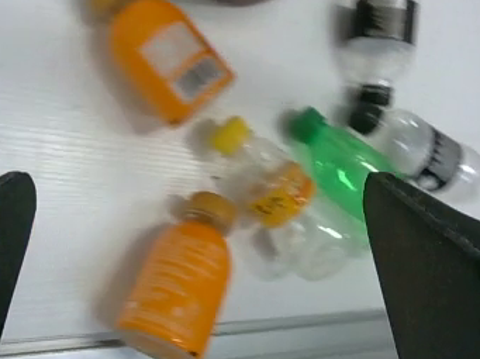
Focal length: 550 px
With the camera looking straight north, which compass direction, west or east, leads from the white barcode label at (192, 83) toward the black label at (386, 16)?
east

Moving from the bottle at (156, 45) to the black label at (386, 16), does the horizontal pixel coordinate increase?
yes

